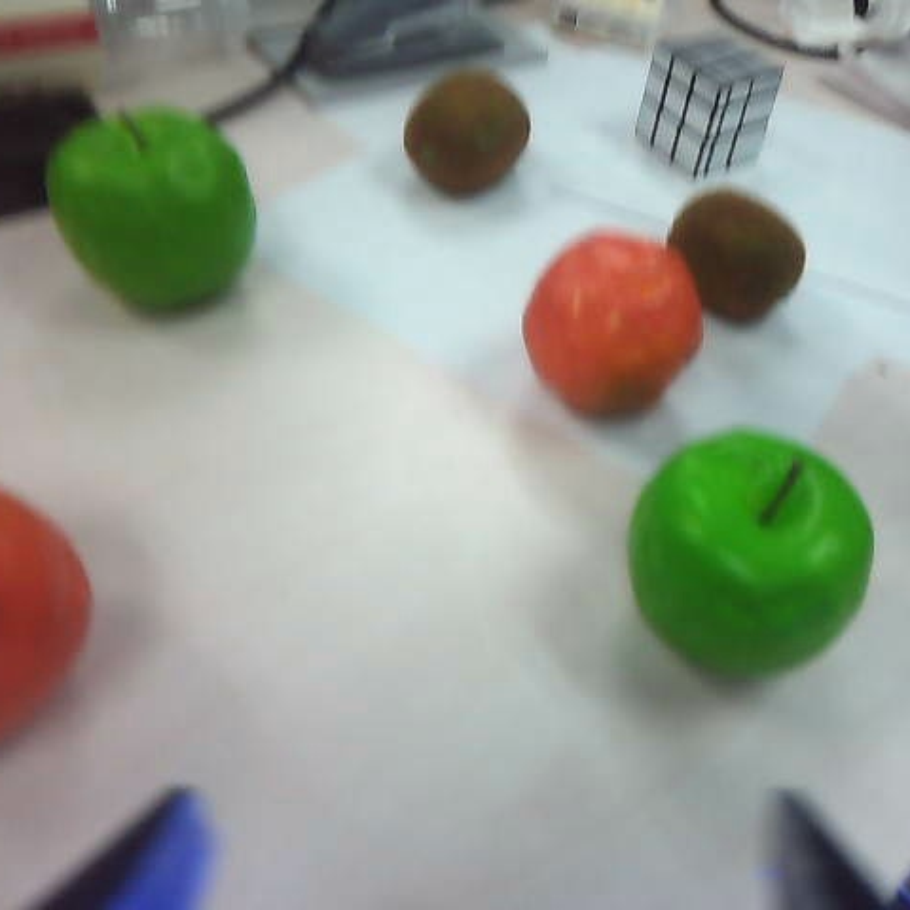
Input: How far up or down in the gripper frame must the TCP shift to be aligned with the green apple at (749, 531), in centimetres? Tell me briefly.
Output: Move 7.2 cm down.
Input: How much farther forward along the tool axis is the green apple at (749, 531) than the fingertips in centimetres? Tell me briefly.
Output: 16.0 cm.
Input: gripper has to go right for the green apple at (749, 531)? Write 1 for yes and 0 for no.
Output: 1
